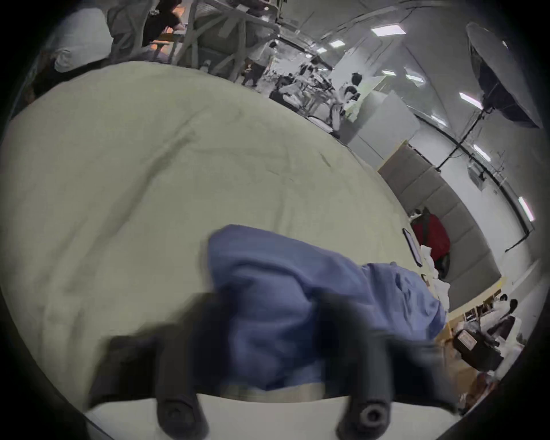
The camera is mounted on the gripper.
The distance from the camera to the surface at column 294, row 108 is 2916 millimetres.
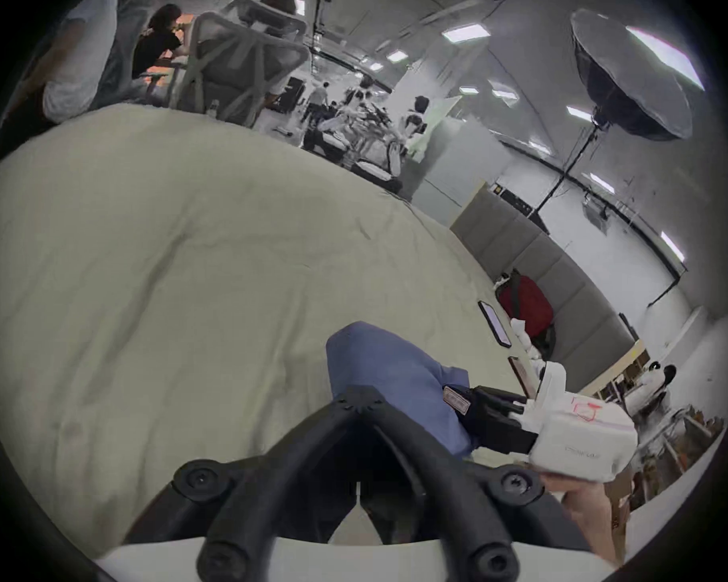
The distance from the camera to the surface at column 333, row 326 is 258 millimetres.
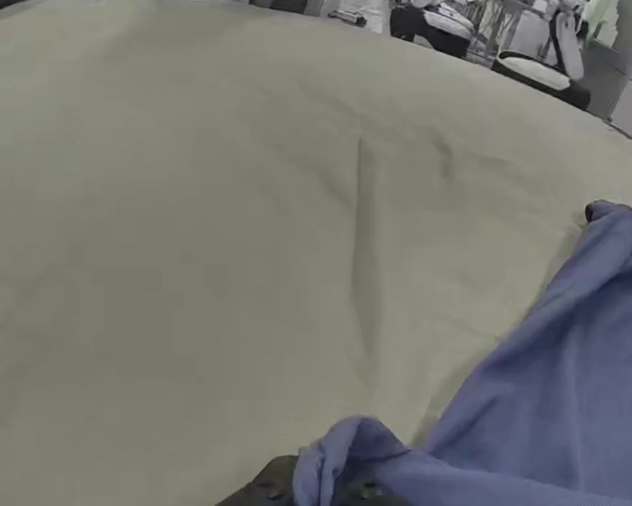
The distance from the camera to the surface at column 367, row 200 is 269 millimetres.
